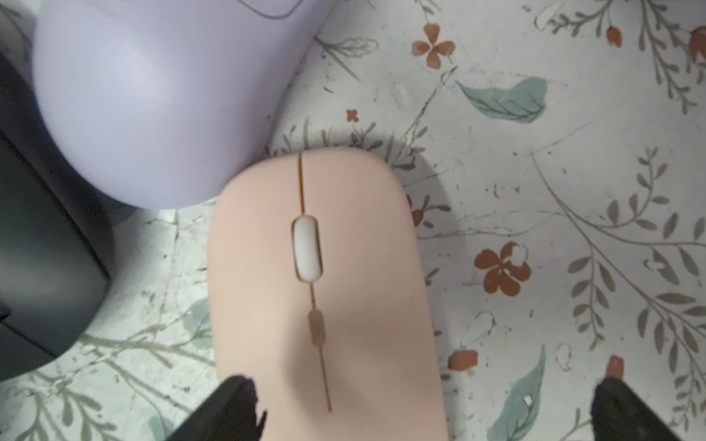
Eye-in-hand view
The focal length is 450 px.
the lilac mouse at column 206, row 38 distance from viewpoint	0.103 m.
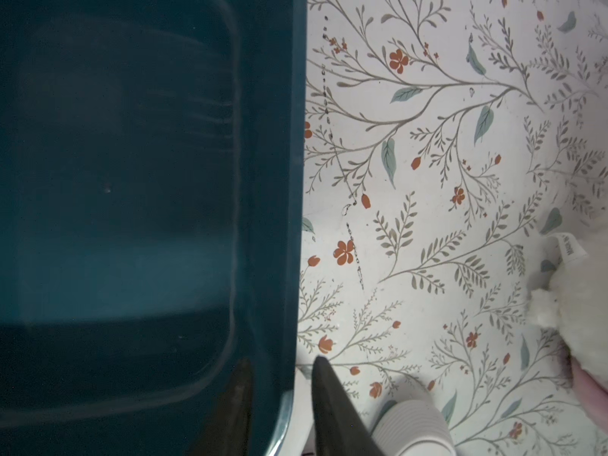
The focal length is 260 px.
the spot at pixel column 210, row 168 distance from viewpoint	0.133 m.
